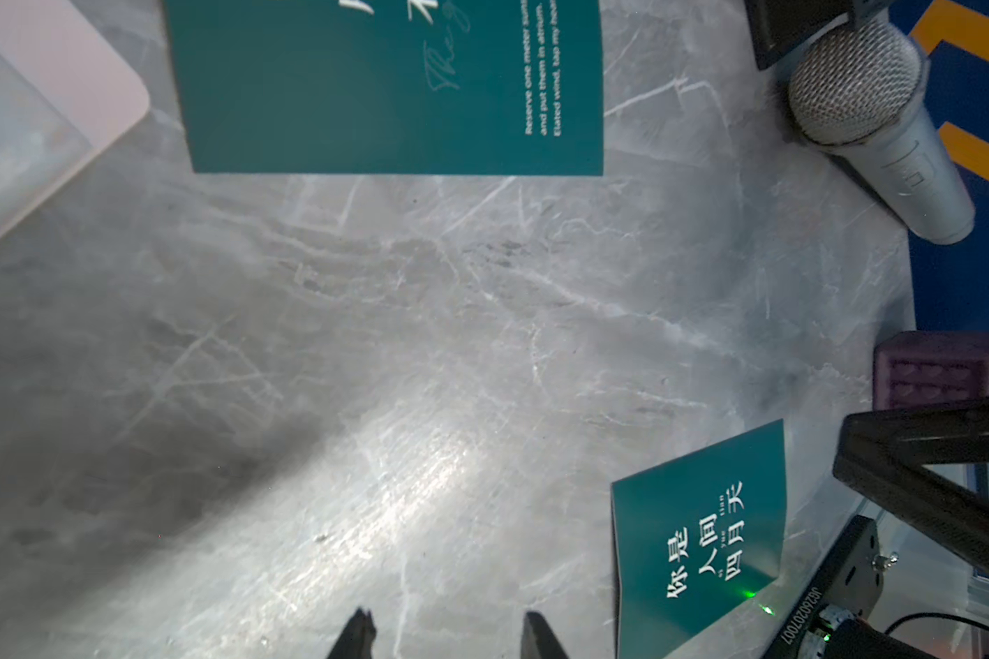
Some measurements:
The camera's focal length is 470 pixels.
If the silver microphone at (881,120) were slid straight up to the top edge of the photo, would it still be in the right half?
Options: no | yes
yes

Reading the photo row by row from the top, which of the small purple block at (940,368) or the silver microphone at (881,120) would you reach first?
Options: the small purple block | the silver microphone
the silver microphone

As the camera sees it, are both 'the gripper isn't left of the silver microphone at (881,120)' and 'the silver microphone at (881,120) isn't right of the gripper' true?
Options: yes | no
no

